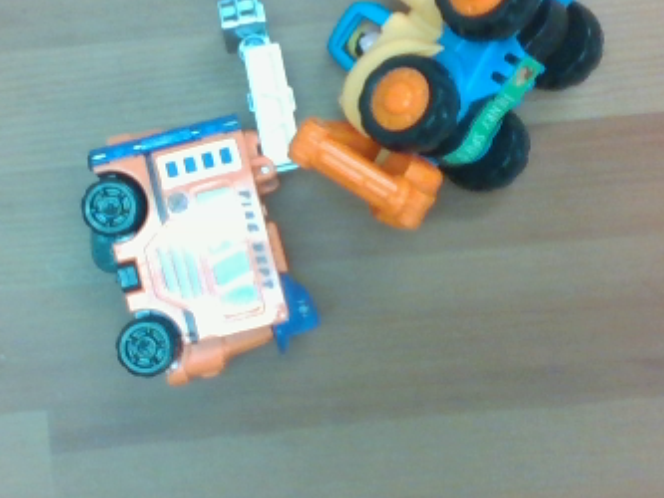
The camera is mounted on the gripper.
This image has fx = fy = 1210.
Q1. Depth of the spot at pixel <589, 457> from the viewer? In cm, please.
A1. 40.9 centimeters

Q2. Could you estimate how far the spot at pixel <407, 295> is from the camera? In cm, please.
A2. 40.6 centimeters

Q3. Please report the distance between the lens and the spot at pixel <471, 277>. In cm, please.
A3. 40.8 centimeters

Q4. Estimate how far from the lens the spot at pixel <6, 64> is. In cm, please.
A4. 40.0 centimeters

